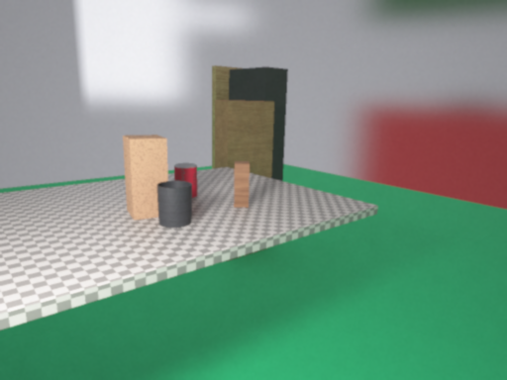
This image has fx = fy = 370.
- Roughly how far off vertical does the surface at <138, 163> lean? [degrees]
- About 0 degrees
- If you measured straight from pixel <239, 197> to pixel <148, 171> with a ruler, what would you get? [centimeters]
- About 28.7 cm
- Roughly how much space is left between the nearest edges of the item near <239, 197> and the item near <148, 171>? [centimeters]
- About 20.3 cm
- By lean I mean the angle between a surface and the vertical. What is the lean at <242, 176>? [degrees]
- About 0 degrees
